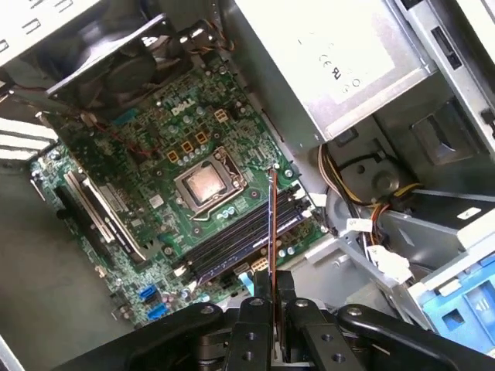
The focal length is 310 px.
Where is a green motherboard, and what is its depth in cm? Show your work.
Position in the image: (178, 168)
Endpoints: (80, 243), (268, 129)
Span in the image = sqrt((268 - 80)^2 + (243 - 129)^2) = 220 px
Actual span: about 24.4 cm
Depth = focal length * actual span / span in the image = 310 * 24.4 / 220 = 34.4 cm
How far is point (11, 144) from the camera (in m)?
0.287
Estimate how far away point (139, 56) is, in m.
0.216
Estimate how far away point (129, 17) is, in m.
0.190
